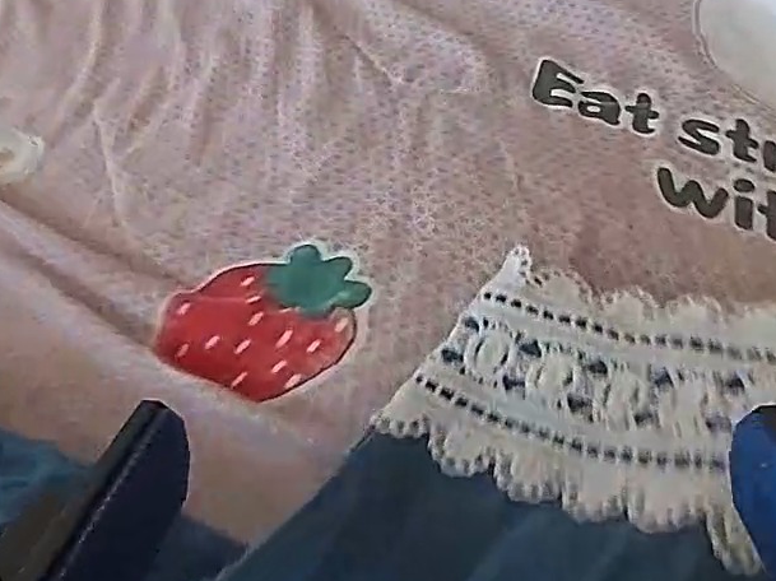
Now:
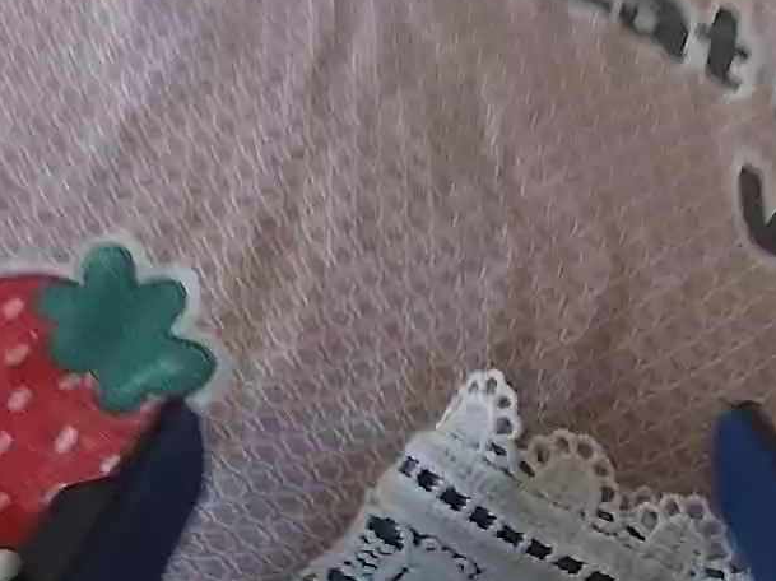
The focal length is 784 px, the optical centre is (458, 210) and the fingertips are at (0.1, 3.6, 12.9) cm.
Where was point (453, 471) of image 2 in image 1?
[500, 288]
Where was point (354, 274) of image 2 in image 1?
[444, 239]
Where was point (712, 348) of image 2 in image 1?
[648, 250]
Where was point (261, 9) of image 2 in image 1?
[377, 126]
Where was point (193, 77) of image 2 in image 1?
[344, 161]
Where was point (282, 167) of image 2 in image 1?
[399, 196]
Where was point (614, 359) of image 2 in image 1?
[591, 261]
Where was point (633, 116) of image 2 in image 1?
[589, 152]
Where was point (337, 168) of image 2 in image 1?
[429, 193]
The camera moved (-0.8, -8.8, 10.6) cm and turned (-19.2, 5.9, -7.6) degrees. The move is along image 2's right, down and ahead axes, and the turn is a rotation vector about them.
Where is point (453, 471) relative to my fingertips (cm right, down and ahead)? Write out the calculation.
In image 1: (500, 288)
Lens distortion: small
Without the rotation = (500, 288) rotated by (19.2, -5.9, 7.6) degrees = (426, 22)
Parallax in y = 22 − 471 = -449 px
Pixels from centre = 22 − 210 = -188 px
Depth = (focal length × move down − pixels from centre × move ahead) / parallax = (784 × (-8.8) − (-188) × 10.6) / (-449) = (-6899.2 − (-1992.8)) / (-449) = -4906.4 / (-449) = 10.9 cm
Right of the camera ≈ -0.1 cm
Down from the camera ≈ 3.8 cm
From the fingertips = (right, down, depth) − fingertips = (-0.1, 3.8, 10.9) − (0.1, 3.6, 12.9) = (-0.2, 0.2, -2.0) cm
Between the fingers? yes
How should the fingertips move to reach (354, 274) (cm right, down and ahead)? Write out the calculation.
In image 1: (444, 239)
Lens distortion: small
Without the rotation = (444, 239) rotated by (19.2, -5.9, 7.6) degrees = (374, -39)
Parallax in y = -39 − 274 = -313 px
Pixels from centre = -39 − 210 = -249 px
Depth = (focal length × move down − pixels from centre × move ahead) / parallax = (784 × (-8.8) − (-249) × 10.6) / (-313) = (-6899.2 − (-2639.4)) / (-313) = -4259.8 / (-313) = 13.6 cm
Right of the camera = (x − centre x) × depth / focal length = (354 − 458) × 13.6 / 784 = -1.8 cm
Down from the camera = (y − centre y) × depth / focal length = (274 − 210) × 13.6 / 784 = 1.1 cm
From the fingertips = (right, down, depth) − fingertips = (-1.8, 1.1, 13.6) − (0.1, 3.6, 12.9) = (-1.9, -2.5, 0.7) cm
Between the fingers? no
